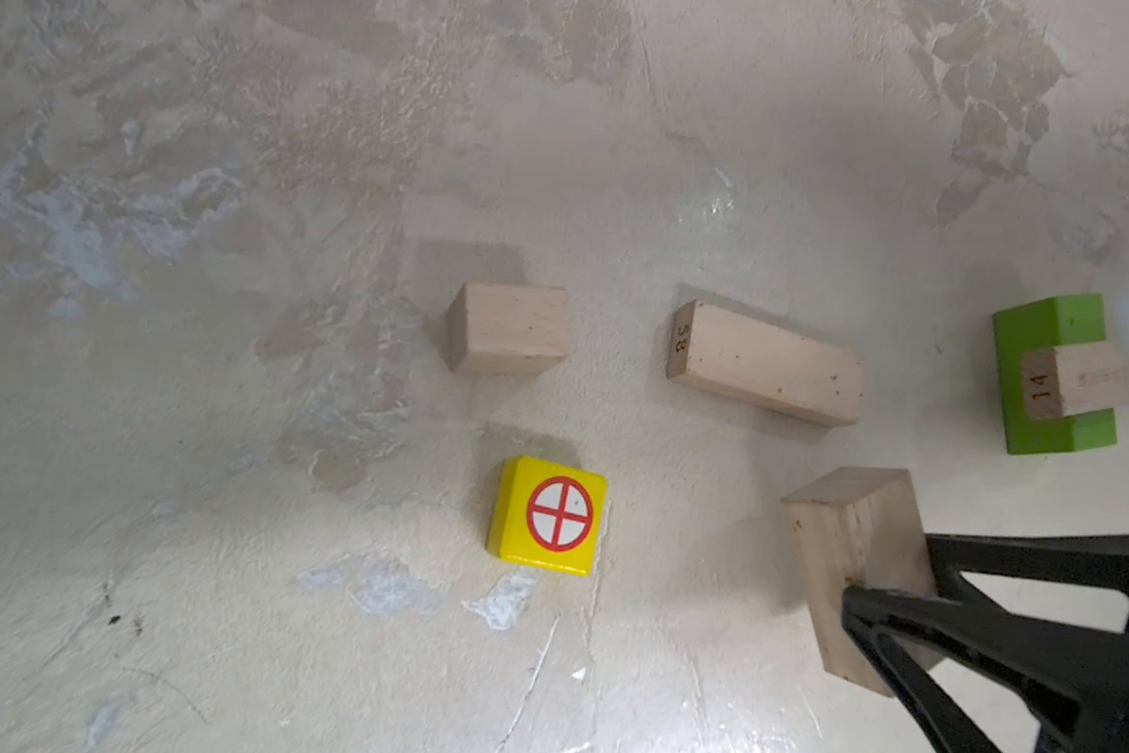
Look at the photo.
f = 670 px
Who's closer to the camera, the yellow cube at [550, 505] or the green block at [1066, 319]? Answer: the yellow cube
